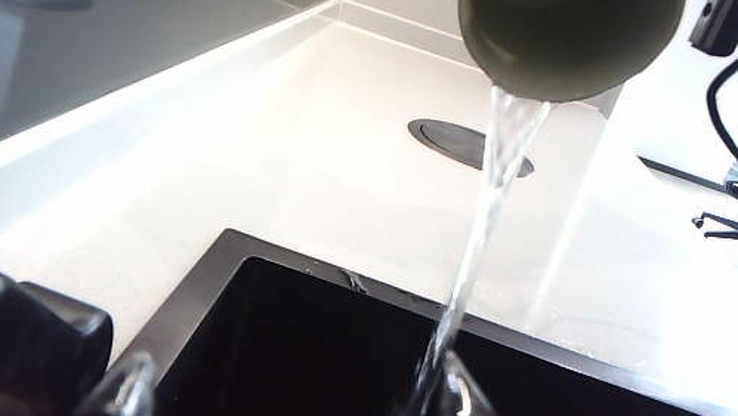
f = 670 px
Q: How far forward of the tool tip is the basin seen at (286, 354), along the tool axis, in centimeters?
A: About 25.2 cm, forward only.
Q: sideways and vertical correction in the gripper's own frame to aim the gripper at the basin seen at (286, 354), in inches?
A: In the gripper frame, pointing the fingers straight at the basin seen at (286, 354) calls for a shift of 1.7 in to the left and 11.1 in down.
